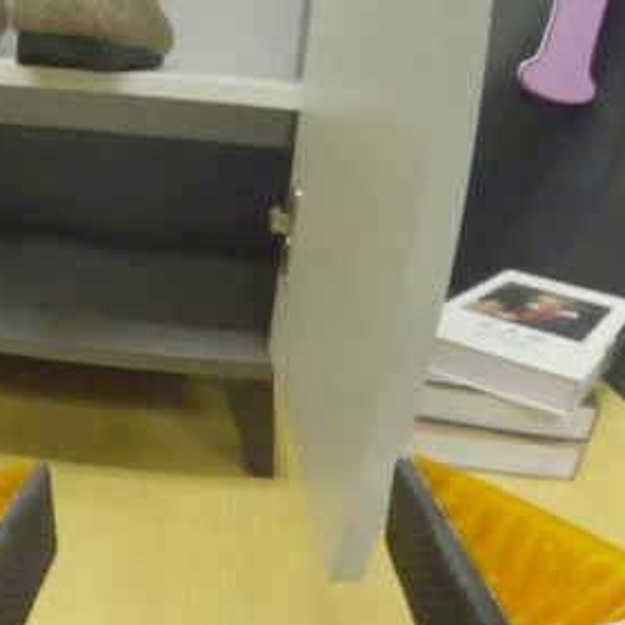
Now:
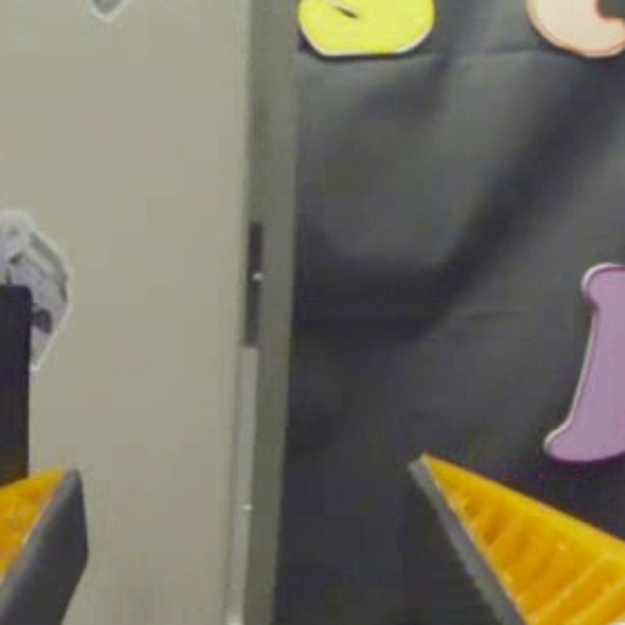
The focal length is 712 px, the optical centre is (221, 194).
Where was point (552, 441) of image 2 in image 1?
[525, 71]
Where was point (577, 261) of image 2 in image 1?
out of view
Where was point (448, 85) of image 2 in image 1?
out of view
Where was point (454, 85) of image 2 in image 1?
out of view
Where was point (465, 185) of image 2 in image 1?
out of view
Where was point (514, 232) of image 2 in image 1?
out of view
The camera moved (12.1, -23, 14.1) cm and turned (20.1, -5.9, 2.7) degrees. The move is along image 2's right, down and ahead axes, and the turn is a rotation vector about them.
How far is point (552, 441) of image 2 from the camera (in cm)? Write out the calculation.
In image 1: (525, 71)
Lens distortion: too large to triangulate
Depth ≈ 76.1 cm
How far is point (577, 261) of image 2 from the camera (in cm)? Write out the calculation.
In image 1: out of view, so can't triangulate
Depth ≈ 79.1 cm
